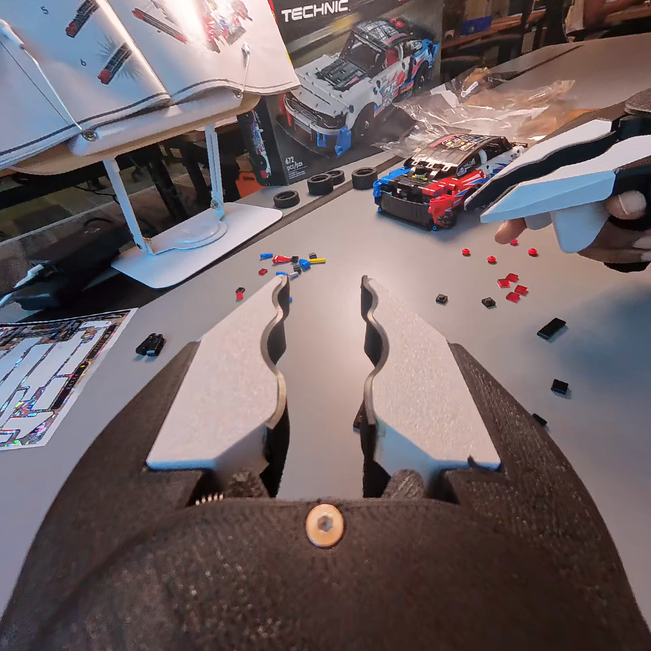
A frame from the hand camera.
Pixel (281, 121) is less than 100 centimetres from camera, true?
Answer: yes
I'd like the distance from the camera to the white stand at pixel (195, 242).
Answer: About 44.6 centimetres.
Please report the distance between the lens and pixel (641, 226).
Answer: It's roughly 18.9 centimetres from the lens.
Give me the depth of pixel (57, 99).
Answer: The depth is 26.9 centimetres.
If you measured straight from the white stand at pixel (195, 242) to pixel (426, 107) with a ruler, what would you get?
Answer: I get 47.5 centimetres.
Quick one: depth of pixel (13, 237)?
Answer: Roughly 285.4 centimetres.
what's the real distance pixel (13, 237) to pixel (57, 99)
Answer: ~371.9 centimetres
